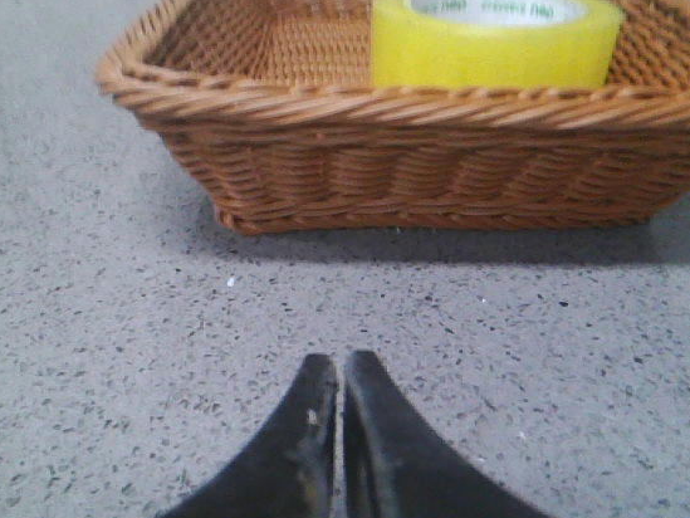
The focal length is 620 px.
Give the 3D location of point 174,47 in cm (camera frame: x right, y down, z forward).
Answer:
(-6.9, -8.5, 24.9)

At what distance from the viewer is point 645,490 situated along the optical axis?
0.508 feet

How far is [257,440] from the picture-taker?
77 millimetres

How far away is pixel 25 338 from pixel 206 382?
6.1 centimetres

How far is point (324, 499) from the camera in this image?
0.065 m

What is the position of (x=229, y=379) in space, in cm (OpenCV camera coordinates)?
(-3.4, 3.5, 18.1)

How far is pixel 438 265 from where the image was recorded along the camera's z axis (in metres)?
0.228

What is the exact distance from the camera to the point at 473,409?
17.4cm

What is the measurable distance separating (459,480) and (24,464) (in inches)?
5.17

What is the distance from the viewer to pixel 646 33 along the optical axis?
293 mm

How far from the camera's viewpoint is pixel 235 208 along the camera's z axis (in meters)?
0.229

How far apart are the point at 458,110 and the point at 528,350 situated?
0.251 ft

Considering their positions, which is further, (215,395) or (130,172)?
(130,172)

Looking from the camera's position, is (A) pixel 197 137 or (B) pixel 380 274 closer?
(A) pixel 197 137

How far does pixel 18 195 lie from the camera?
26.2 centimetres

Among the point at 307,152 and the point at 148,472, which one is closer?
the point at 148,472

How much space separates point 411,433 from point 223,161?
0.145m

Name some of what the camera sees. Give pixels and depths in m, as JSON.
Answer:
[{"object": "brown wicker basket", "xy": [312, 162], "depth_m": 0.203}, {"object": "translucent yellow tape roll", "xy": [495, 34], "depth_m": 0.243}]
